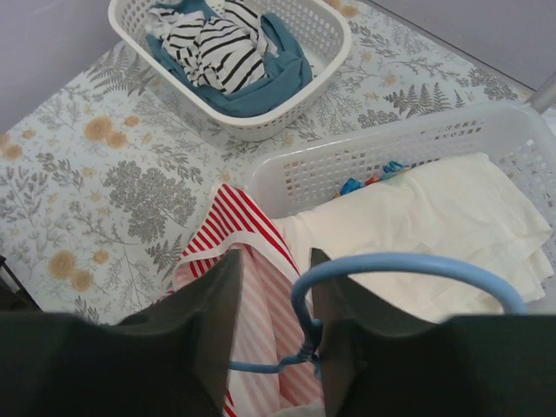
Operator: Find the real distance, not the image one, between the spot at pixel column 413, row 241 and the spot at pixel column 3, row 123.
Robot: 682 mm
Operator: I wonder if the spot at pixel column 523, row 242 is further away from the camera than the spot at pixel column 113, row 266.
Robot: no
Operator: Let me know the depth of the spot at pixel column 3, row 123.
Robot: 580 mm
Operator: How much distance separates the camera from the spot at pixel column 366, row 137?
Robot: 389 mm
Operator: Tell me the distance from the viewpoint to the spot at pixel column 389, row 180.
Robot: 439 mm
Operator: dist the spot at pixel column 366, row 137 to the spot at pixel column 451, row 228?
Robot: 146 mm
